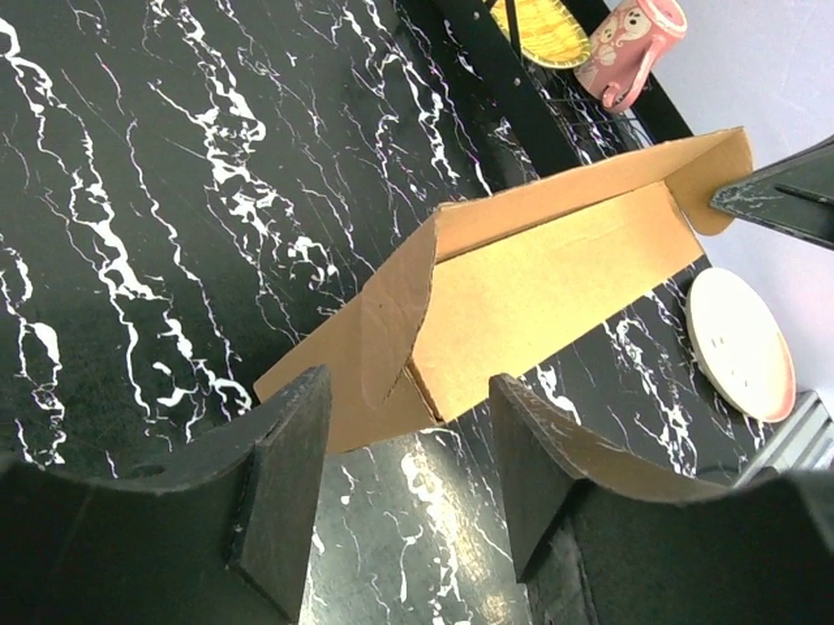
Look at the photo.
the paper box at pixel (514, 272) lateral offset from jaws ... Right by 4.7 cm
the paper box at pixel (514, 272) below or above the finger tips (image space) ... Above
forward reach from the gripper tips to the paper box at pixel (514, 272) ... 9.1 cm
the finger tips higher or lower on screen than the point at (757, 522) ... Higher
